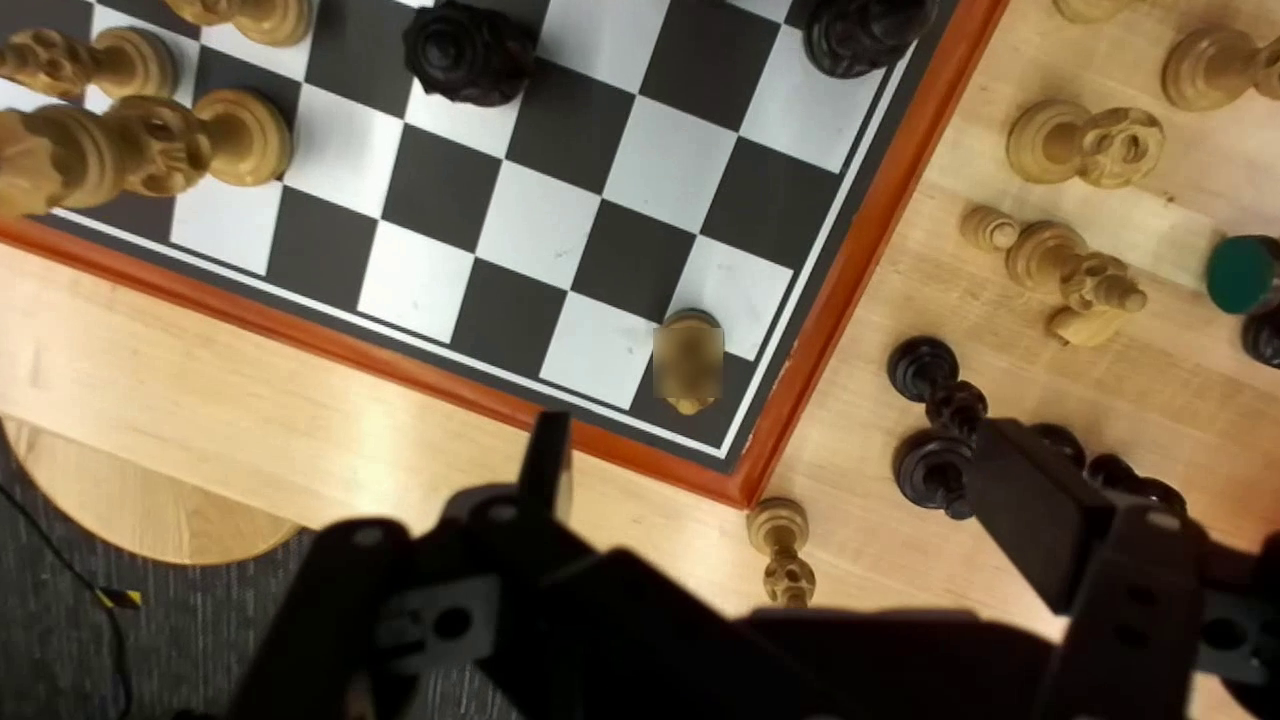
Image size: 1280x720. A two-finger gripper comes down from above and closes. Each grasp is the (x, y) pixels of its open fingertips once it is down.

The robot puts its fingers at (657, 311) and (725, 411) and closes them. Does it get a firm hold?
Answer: Yes

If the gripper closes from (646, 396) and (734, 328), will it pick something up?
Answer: Yes

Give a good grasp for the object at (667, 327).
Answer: [[632, 355], [751, 359]]

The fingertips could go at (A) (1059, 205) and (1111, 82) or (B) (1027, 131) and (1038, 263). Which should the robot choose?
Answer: A

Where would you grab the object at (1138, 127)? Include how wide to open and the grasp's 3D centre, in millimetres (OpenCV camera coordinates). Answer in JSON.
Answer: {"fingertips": [[1059, 212], [1102, 74]], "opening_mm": 47, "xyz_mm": [154, -75, 256]}

